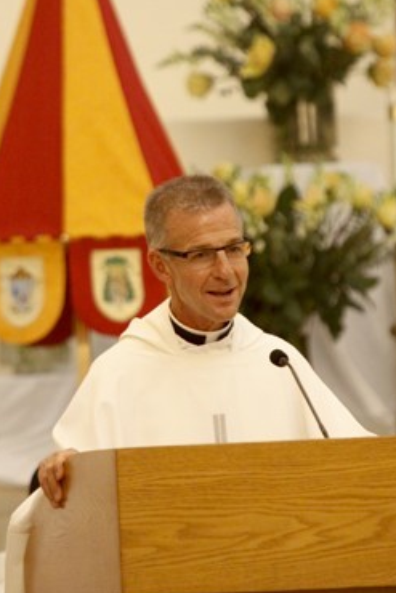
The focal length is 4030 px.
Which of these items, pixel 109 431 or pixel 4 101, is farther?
pixel 4 101

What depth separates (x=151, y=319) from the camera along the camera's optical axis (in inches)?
412

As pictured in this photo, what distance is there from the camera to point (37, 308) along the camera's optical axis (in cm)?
1747

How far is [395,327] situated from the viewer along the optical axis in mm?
19407

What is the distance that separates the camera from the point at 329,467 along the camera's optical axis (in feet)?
25.6

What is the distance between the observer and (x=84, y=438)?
9.89m

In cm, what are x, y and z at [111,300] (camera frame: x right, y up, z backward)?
(-37, -2, -1717)

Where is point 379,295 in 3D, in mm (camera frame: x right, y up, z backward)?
(894, 4, -19872)

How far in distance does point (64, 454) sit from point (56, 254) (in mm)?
9271

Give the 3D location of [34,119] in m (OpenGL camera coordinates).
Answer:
(-0.73, 0.79, -17.90)

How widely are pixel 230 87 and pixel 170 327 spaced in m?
12.3

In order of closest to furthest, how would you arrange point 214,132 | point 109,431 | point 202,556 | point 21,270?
point 202,556
point 109,431
point 21,270
point 214,132

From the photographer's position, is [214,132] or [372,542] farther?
[214,132]

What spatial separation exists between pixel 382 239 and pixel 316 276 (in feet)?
2.61

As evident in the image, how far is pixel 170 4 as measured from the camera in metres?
23.8

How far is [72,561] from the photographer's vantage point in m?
8.25

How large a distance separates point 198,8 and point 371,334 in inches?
177

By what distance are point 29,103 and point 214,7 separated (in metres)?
2.57

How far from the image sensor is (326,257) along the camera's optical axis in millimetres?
18571

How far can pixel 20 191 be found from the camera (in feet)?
57.8

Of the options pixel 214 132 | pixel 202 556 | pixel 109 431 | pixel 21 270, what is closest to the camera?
pixel 202 556

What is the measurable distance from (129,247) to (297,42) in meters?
3.00

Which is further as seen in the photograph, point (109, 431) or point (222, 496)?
point (109, 431)
